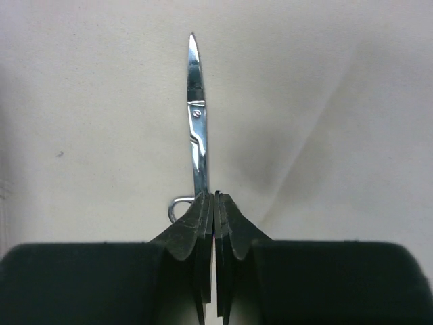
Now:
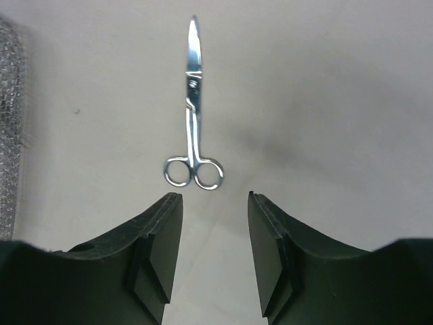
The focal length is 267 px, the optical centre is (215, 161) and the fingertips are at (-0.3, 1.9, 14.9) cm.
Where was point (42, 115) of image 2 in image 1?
[19, 160]
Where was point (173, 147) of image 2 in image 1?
[176, 187]
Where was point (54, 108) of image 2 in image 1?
[32, 152]
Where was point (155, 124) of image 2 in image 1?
[154, 163]
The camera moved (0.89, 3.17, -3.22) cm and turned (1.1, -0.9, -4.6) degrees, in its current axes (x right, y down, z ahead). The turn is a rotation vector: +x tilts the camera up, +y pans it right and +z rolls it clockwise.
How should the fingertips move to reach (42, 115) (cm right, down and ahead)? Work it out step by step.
In image 1: (19, 160)
Lens distortion: small
Corrected for the turn = (19, 160) rotated by (-1.1, 0.9, 4.6) degrees = (26, 150)
Shift in y = 150 − 115 = 35 px
Pixels from centre = 150 − 161 = -11 px
Depth = (focal length × move down − pixels from centre × move ahead) / shift = (267 × 3.17 − (-11) × (-3.22)) / 35 = (846.39 − 35.42) / 35 = 810.97 / 35 = 23.2 cm
Right of the camera = (x − centre x) × depth / focal length = (42 − 215) × 23.2 / 267 = -15.0 cm
Down from the camera = (y − centre y) × depth / focal length = (115 − 161) × 23.2 / 267 = -4.0 cm
Offset = (right, down, depth) − fingertips = (-15.0, -4.0, 23.2) − (-0.3, 1.9, 14.9) = (-14.7, -5.9, 8.3) cm
Between the fingers? no
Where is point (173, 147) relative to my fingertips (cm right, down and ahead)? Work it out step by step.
In image 1: (176, 187)
Lens distortion: small
Corrected for the turn = (176, 187) rotated by (-1.1, 0.9, 4.6) degrees = (178, 189)
Shift in y = 189 − 147 = 42 px
Pixels from centre = 189 − 161 = 28 px
Depth = (focal length × move down − pixels from centre × move ahead) / shift = (267 × 3.17 − 28 × (-3.22)) / 42 = (846.39 − (-90.16)) / 42 = 936.55 / 42 = 22.3 cm
Right of the camera = (x − centre x) × depth / focal length = (173 − 215) × 22.3 / 267 = -3.5 cm
Down from the camera = (y − centre y) × depth / focal length = (147 − 161) × 22.3 / 267 = -1.2 cm
Offset = (right, down, depth) − fingertips = (-3.5, -1.2, 22.3) − (-0.3, 1.9, 14.9) = (-3.2, -3.1, 7.4) cm
Between the fingers? no
